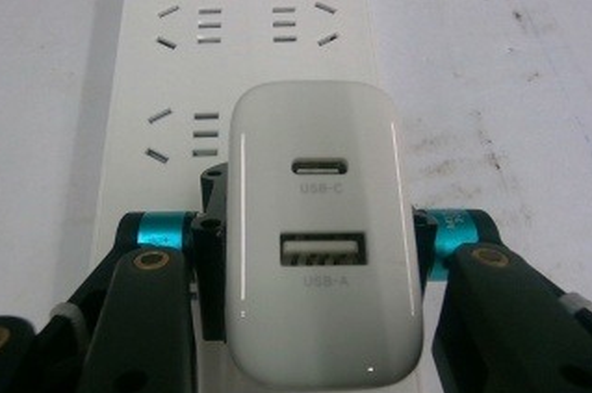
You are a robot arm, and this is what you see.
**Question:** How wide is the white charger, so I know how far to open the claw? Round it.
**Answer:** approximately 3 centimetres

**Question:** The white charger — how long is it? Round it.
**Answer:** approximately 6 centimetres

**Question:** Estimate the distance between the camera and the white charger. Round it.
**Answer:** approximately 7 centimetres

**Question:** Measure the white charger near (x=323, y=308) to the power strip near (x=203, y=49), straight line. Round it.
**Answer:** approximately 10 centimetres

**Question:** Depth estimate for the power strip, please. Round it.
**Answer:** approximately 13 centimetres

